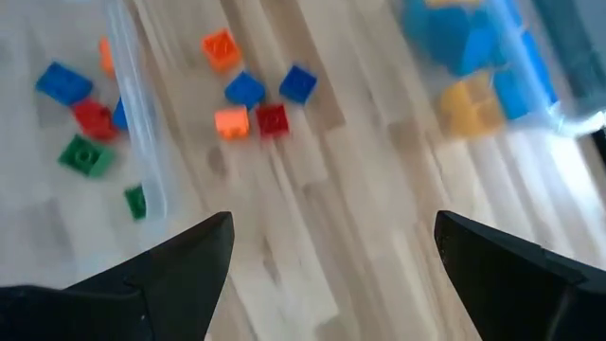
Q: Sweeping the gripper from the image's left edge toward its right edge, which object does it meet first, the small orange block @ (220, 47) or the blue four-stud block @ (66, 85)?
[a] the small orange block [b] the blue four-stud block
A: b
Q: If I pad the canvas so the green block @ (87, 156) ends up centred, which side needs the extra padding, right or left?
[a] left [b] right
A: a
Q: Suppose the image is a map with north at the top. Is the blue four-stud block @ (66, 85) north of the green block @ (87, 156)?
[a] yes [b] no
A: a
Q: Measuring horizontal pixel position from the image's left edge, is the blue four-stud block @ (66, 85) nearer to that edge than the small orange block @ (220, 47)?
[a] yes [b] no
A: a
